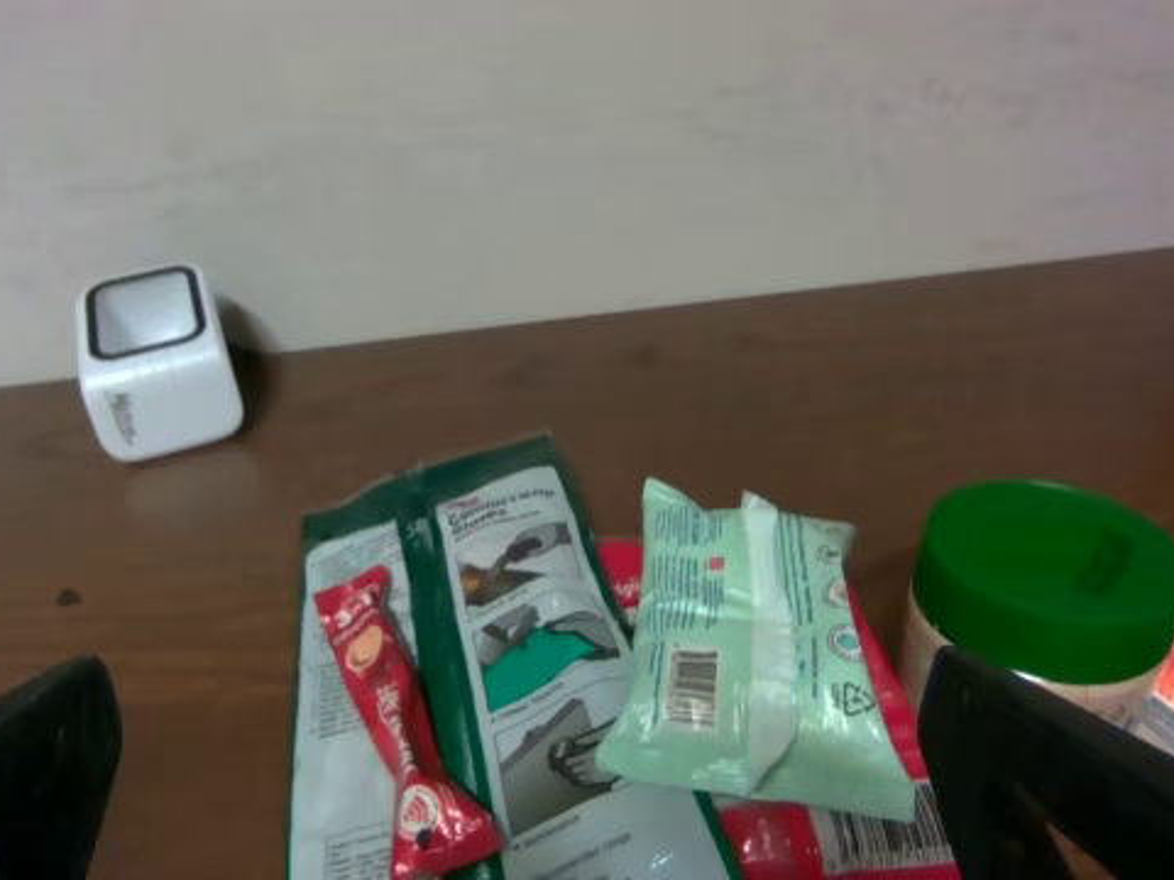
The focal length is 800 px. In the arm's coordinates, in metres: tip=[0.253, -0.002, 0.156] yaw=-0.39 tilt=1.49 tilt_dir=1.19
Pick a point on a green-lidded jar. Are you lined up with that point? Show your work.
Green-lidded jar: at (1050, 578)
Going straight down, the gripper lands: below the picture
Error right in the picture ≈ 0.141 m
Error up in the picture ≈ 0.108 m
Picture right, in the arm's axes = (cos(yaw), sin(yaw)) = (cos(-0.39), sin(-0.39)) = (0.925, -0.380)
Picture up, in the arm's axes = (-sin(yaw), cos(yaw)) = (0.380, 0.925)
Move = error right * picture right + error up * picture up = 0.141 * (0.925, -0.380) + 0.108 * (0.380, 0.925) = (0.171, 0.046) m
Target = tip + move = (0.253, -0.002) + (0.171, 0.046) = (0.424, 0.044) m
Distance to move = sqrt(0.171^2 + 0.046^2) = 0.177 m
Lined up (within 0.02 m)? 0.177 >= 0.02, so no
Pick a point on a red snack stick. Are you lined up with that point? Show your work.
Red snack stick: at (448, 834)
Going straight down, the gripper lands: below the picture
Error right in the picture ≈ -0.036 m
Error up in the picture ≈ 0.078 m
Picture right, in the arm's axes = (cos(yaw), sin(yaw)) = (cos(-0.39), sin(-0.39)) = (0.925, -0.380)
Picture up, in the arm's axes = (-sin(yaw), cos(yaw)) = (0.380, 0.925)
Move = error right * picture right + error up * picture up = -0.036 * (0.925, -0.380) + 0.078 * (0.380, 0.925) = (-0.004, 0.086) m
Target = tip + move = (0.253, -0.002) + (-0.004, 0.086) = (0.249, 0.084) m
Distance to move = sqrt((-0.004)^2 + 0.086^2) = 0.086 m
Lined up (within 0.02 m)? 0.086 >= 0.02, so no
